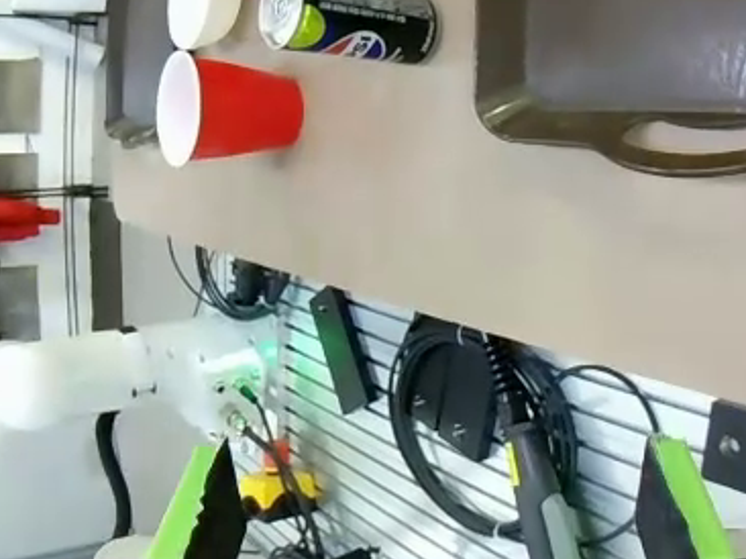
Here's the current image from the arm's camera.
(1) Please tell me the depth of the cup at pixel (223,111) as seen from the camera.
Solution: roughly 572 mm
(2) What is the distance between the camera and the Pepsi can at pixel (312,11)?
Solution: roughly 427 mm
(3) Before I do anything, I need to know how wide the cup at pixel (223,111) is.
Solution: roughly 77 mm
